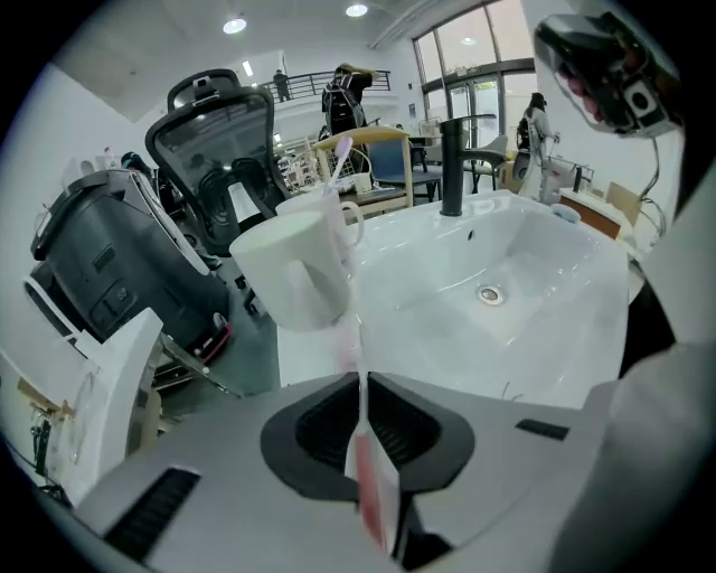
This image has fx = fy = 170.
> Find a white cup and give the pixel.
x=293, y=270
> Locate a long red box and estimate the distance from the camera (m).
I can't see the long red box here.
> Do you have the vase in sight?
no
